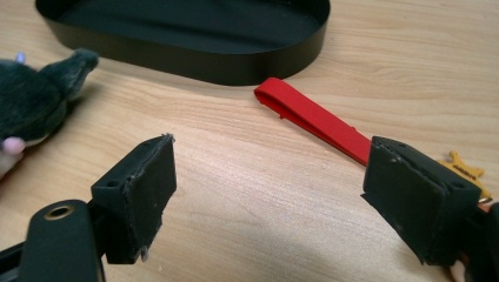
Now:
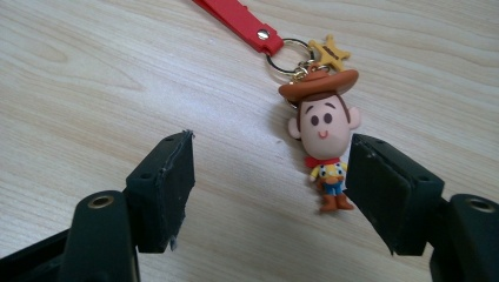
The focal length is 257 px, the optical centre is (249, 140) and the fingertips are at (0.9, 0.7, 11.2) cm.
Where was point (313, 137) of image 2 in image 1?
out of view
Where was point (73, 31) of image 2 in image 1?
[188, 163]
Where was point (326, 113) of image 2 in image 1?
out of view
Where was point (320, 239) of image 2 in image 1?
out of view
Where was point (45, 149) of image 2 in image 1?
out of view
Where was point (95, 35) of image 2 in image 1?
[209, 166]
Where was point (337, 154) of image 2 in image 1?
out of view
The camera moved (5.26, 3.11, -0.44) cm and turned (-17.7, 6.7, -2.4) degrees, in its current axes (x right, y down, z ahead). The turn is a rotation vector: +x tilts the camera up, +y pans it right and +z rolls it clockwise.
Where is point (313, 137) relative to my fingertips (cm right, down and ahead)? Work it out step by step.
Match in image 1: out of view, so can't triangulate
Depth by eye ≈ 12.5 cm
Right of the camera = (x - centre x) · depth / focal length = (313 - 249) · 12.5 / 257 = 3.1 cm
Down from the camera = (y - centre y) · depth / focal length = (137 - 140) · 12.5 / 257 = -0.1 cm
Offset = (right, down, depth) - fingertips = (3.1, -0.1, 12.5) - (0.9, 0.7, 11.2) = (2.2, -0.8, 1.3) cm
Between the fingers? maybe
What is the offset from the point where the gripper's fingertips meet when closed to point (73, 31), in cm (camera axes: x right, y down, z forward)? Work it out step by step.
Match in image 1: (188, 163)
Lens distortion: small
With the camera's turn undone = (188, 163) rotated by (17.7, -6.7, 2.4) degrees = (154, 78)
Shift in x = 154 - 73 = 81 px
Pixels from centre = 154 - 249 = -95 px
Depth = (focal length · move right - pixels from centre · move ahead) / shift = (257 · 5.26 - (-95) · (-0.44)) / 81 = (1351.82 - 41.8) / 81 = 1310.02 / 81 = 16.2 cm
Right of the camera ≈ -11.2 cm
Down from the camera ≈ -7.0 cm
Offset = (right, down, depth) - fingertips = (-11.2, -7.0, 16.2) - (0.9, 0.7, 11.2) = (-12.1, -7.7, 5.0) cm
Between the fingers? no
